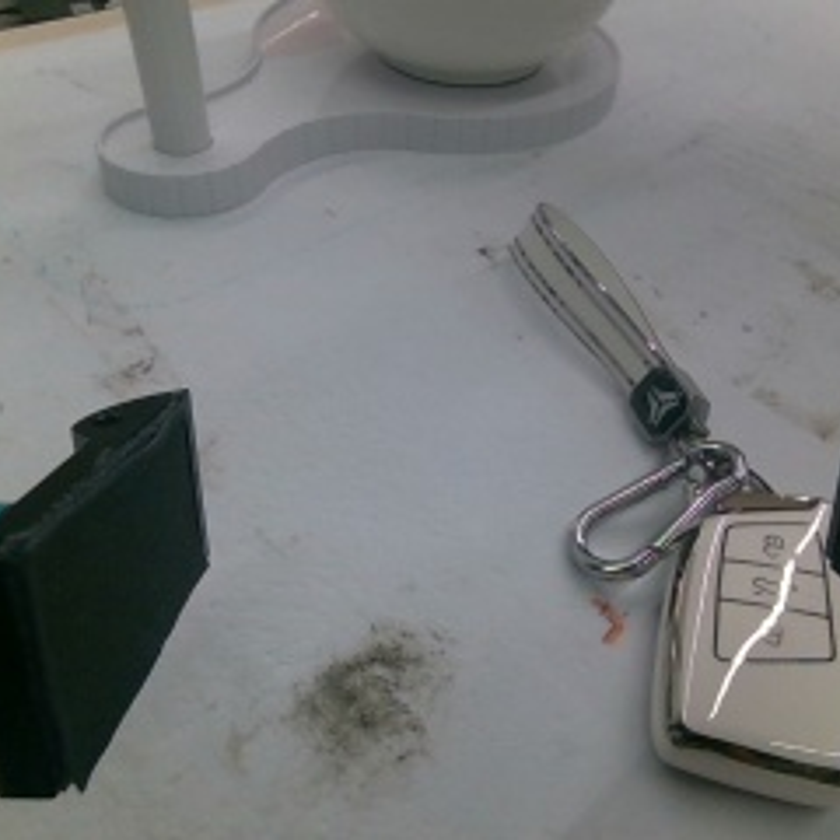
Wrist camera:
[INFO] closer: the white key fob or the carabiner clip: white key fob
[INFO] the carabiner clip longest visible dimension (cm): 5
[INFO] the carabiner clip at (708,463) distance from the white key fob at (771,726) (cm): 6
